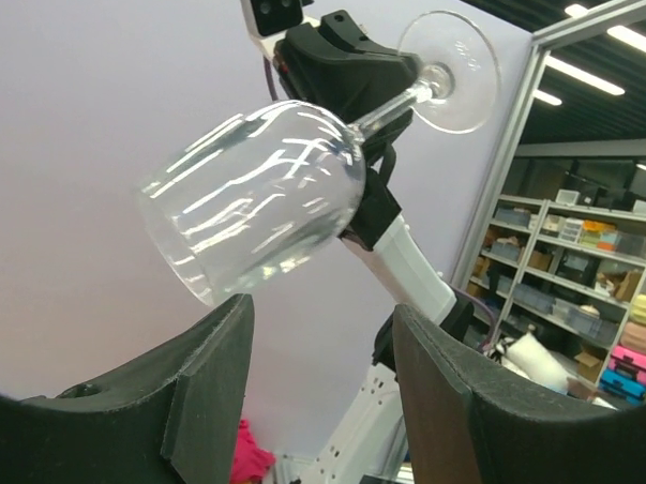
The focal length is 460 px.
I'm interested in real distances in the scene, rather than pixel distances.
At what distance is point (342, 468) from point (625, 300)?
443.9cm

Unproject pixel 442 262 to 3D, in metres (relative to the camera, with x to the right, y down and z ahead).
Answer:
(0.235, 0.041, 0.907)

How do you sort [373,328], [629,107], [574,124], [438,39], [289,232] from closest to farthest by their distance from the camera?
1. [289,232]
2. [438,39]
3. [373,328]
4. [629,107]
5. [574,124]

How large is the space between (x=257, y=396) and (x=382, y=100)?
0.727 metres

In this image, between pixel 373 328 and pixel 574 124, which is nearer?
pixel 373 328

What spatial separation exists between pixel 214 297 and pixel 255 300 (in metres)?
0.674

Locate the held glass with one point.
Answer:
(258, 208)

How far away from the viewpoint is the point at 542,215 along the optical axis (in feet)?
17.503

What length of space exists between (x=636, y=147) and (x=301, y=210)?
566.0 cm

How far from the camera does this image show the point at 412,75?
0.270 meters

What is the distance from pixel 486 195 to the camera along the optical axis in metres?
0.883

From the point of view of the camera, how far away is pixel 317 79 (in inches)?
13.16

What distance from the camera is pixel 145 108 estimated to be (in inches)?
30.01

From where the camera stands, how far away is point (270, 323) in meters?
0.865

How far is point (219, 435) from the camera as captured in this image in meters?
0.103

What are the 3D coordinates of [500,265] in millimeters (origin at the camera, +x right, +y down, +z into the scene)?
(2236, 291, 5801)

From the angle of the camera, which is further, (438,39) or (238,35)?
(238,35)

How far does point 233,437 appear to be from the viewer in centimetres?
11.8
